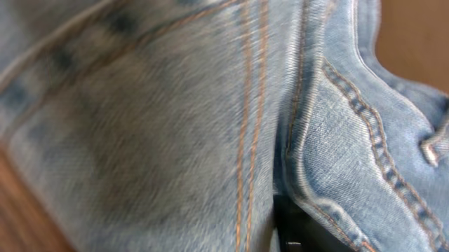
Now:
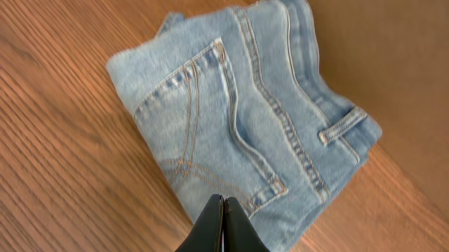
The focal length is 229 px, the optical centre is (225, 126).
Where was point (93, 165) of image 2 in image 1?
out of view
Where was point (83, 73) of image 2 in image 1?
out of view
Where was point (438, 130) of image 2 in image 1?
out of view
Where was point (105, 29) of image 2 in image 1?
out of view
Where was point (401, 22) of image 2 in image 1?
out of view
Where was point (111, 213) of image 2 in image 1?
out of view
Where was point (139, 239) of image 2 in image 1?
out of view
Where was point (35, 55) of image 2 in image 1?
out of view
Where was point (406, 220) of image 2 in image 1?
out of view
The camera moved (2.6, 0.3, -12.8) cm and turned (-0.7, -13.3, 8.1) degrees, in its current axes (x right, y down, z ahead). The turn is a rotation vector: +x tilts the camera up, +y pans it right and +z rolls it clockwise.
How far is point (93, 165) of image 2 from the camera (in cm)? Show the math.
Same point in image 1: out of view, so can't triangulate
Depth by eye ≈ 20.9 cm
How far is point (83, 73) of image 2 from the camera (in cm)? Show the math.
Same point in image 1: out of view, so can't triangulate
Depth by eye ≈ 23.2 cm
